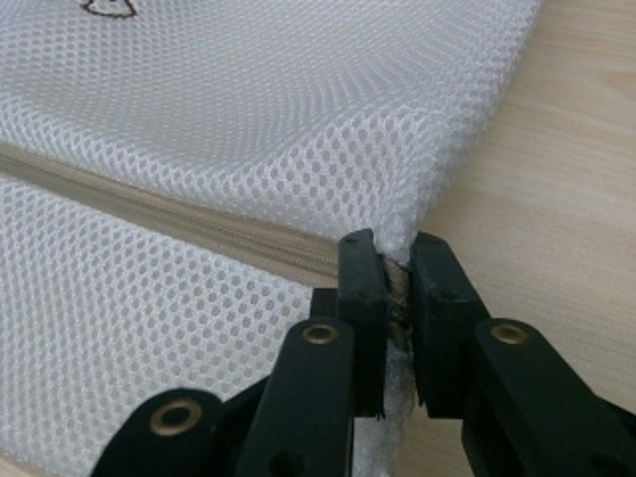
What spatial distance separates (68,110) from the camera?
7.28 inches

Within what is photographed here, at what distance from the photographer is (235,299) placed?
12.4 centimetres

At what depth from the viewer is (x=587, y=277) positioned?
0.144 metres

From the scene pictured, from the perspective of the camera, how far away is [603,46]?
175 millimetres

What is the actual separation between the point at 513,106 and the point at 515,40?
38mm

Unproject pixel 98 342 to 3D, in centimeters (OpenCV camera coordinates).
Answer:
(-6.9, 3.3, 14.2)

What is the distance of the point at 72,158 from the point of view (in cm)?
17.7

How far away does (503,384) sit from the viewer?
0.184ft

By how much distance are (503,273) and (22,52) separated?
21.9cm

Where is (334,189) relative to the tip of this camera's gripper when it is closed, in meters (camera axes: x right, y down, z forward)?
(-0.013, -0.020, 0.011)

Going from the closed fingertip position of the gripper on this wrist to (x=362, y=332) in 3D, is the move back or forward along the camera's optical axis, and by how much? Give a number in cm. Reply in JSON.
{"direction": "back", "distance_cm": 3.5}

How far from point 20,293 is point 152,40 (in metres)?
0.123

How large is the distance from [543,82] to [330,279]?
12.5 cm

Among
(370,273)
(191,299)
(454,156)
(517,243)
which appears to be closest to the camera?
(370,273)

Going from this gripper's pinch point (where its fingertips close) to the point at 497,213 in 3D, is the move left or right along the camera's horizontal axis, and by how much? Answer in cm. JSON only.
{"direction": "right", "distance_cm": 5.1}

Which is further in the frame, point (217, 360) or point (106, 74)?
point (106, 74)

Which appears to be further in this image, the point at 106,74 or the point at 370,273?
the point at 106,74

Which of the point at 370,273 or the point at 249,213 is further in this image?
the point at 249,213

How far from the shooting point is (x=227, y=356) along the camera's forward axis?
0.120 metres

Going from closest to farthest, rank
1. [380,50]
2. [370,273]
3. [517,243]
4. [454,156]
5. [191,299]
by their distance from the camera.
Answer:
[370,273], [454,156], [191,299], [517,243], [380,50]

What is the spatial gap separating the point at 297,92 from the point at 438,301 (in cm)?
13.0

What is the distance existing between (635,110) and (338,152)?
0.130 meters

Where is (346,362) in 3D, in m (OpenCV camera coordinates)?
(0.004, 0.018, 0.063)

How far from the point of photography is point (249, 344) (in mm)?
118

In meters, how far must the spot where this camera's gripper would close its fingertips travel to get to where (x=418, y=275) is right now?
0.027

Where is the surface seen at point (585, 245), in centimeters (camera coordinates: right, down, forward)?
(9.6, 0.3, 14.8)

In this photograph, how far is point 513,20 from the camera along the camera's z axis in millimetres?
147
